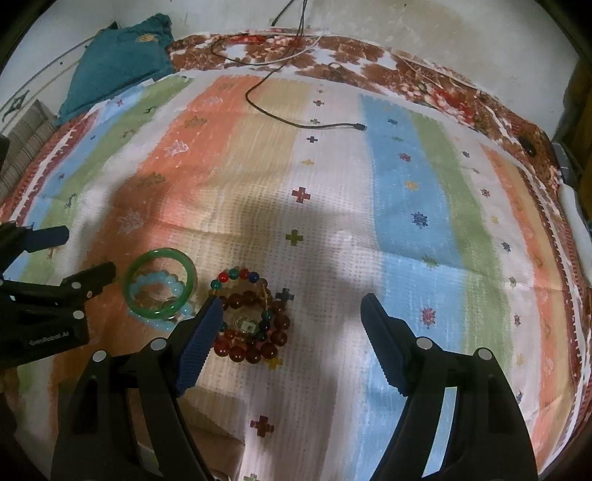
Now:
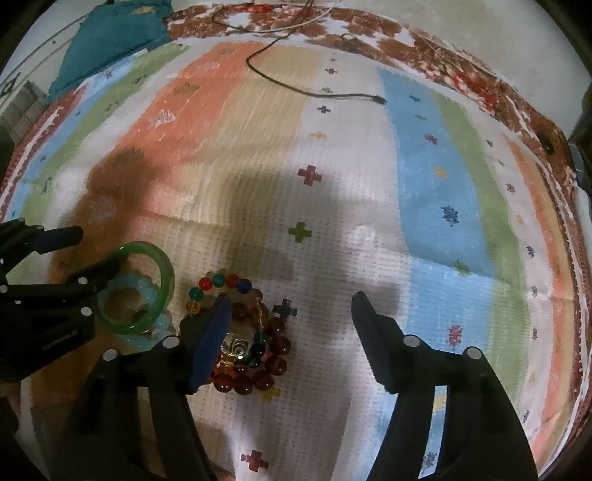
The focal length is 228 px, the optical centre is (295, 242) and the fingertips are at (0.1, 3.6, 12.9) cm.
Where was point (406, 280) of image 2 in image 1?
[378, 269]
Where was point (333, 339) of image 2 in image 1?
[322, 317]
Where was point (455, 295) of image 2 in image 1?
[425, 283]
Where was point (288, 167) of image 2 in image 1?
[284, 189]
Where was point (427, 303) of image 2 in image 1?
[398, 288]
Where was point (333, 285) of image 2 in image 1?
[321, 275]
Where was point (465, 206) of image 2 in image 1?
[435, 211]
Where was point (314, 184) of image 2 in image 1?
[304, 202]
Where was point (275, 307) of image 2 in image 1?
[277, 294]
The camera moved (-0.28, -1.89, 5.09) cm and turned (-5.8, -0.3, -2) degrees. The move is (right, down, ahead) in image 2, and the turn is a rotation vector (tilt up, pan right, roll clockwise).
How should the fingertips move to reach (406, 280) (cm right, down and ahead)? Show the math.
In image 1: (378, 269)
Lens distortion: small
Corrected for the turn = (378, 269) rotated by (5.8, 0.3, 2) degrees = (378, 249)
Shift in y = 249 - 280 = -31 px
Pixels from centre = 249 - 242 = 7 px
Depth = (focal length * move down - pixels from centre * move ahead) / shift = (228 * (-1.89) - 7 * 5.09) / (-31) = (-430.92 - 35.63) / (-31) = -466.55 / (-31) = 15.1 cm
Right of the camera ≈ 8.1 cm
Down from the camera ≈ 2.8 cm
Offset = (right, down, depth) - fingertips = (8.1, 2.8, 15.1) - (0.1, 3.6, 12.9) = (8.0, -0.8, 2.2) cm
Between the fingers? no
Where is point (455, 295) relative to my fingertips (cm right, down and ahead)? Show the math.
In image 1: (425, 283)
Lens distortion: too large to triangulate
Depth by eye ≈ 15.0 cm
Right of the camera ≈ 13.2 cm
Down from the camera ≈ 4.4 cm
Offset = (right, down, depth) - fingertips = (13.2, 4.4, 15.0) - (0.1, 3.6, 12.9) = (13.1, 0.8, 2.1) cm
Between the fingers? no
